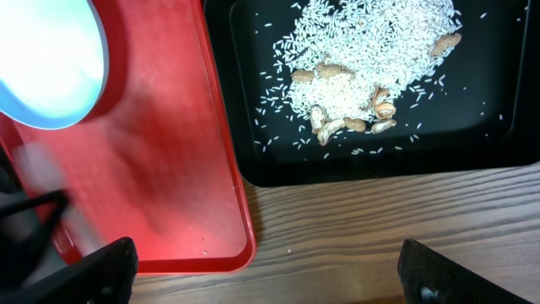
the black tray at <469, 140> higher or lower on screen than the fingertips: higher
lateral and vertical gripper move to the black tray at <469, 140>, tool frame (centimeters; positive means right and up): 19.3, -2.8
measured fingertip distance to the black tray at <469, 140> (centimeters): 25.9
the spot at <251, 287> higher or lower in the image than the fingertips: lower
